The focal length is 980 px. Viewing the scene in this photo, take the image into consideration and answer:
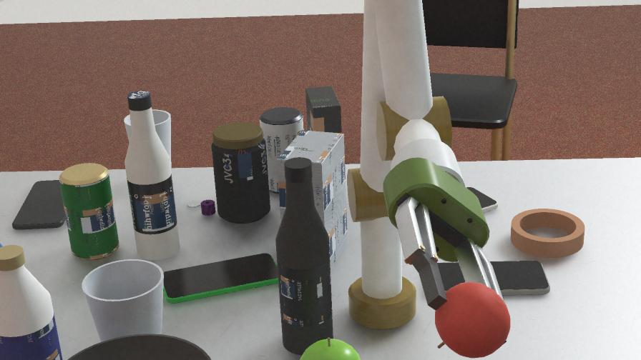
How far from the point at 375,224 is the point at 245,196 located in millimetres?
332

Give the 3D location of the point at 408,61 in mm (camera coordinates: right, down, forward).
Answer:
(87, -117, 969)

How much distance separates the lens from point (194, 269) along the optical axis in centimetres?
130.5

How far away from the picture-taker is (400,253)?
45.84 inches

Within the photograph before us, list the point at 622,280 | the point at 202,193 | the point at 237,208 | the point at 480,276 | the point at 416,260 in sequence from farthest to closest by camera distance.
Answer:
the point at 202,193 → the point at 237,208 → the point at 622,280 → the point at 480,276 → the point at 416,260

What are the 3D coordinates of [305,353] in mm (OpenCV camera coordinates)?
(-16, 185, 1045)

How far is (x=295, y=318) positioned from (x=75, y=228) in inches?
15.27

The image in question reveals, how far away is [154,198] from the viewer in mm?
1311

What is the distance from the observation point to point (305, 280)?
1.09 m

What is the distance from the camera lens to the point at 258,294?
4.124 ft

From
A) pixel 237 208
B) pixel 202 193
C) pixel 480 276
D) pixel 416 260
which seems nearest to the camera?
pixel 416 260

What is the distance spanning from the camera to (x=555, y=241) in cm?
130.1

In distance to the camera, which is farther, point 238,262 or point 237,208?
point 237,208

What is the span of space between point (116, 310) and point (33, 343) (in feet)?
0.36

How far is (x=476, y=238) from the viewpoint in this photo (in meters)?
0.90

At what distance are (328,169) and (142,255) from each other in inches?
11.87

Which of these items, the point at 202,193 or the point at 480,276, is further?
the point at 202,193

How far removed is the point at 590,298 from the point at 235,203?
512 mm

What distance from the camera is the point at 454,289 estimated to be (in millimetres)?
769

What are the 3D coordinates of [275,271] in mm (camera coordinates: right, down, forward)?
(-60, 121, 1291)

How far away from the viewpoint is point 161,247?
4.408 feet

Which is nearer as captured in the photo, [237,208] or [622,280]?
[622,280]

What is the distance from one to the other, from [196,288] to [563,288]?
46.7 centimetres
